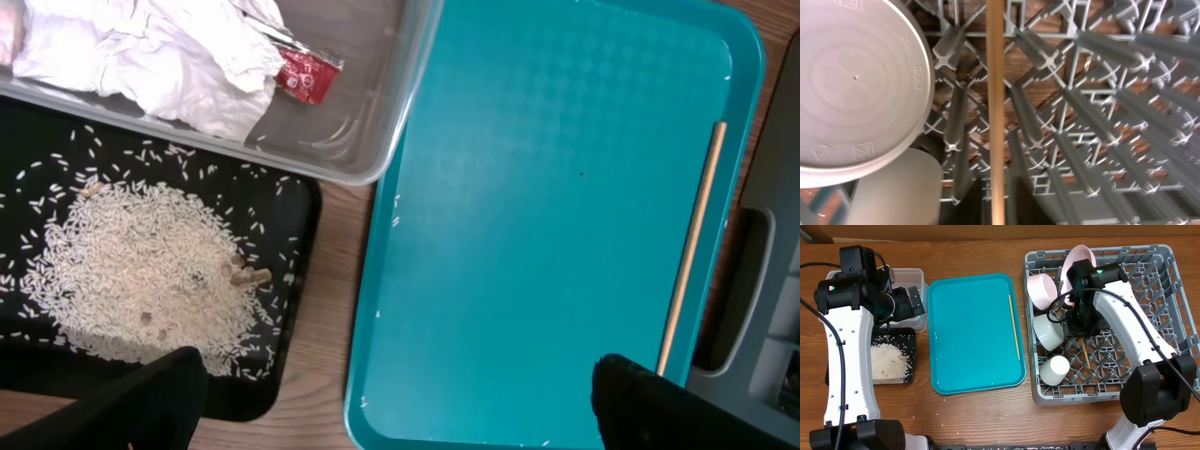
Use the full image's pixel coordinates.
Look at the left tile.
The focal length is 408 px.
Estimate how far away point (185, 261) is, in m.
0.303
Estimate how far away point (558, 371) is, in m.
0.360
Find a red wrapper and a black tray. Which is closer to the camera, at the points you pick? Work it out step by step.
Red wrapper: at (307, 78), depth ≈ 26.4 cm
Black tray: at (294, 213), depth ≈ 31.1 cm
Compare the depths: 26.4 < 31.1
Closer: red wrapper
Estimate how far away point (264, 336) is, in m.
0.319
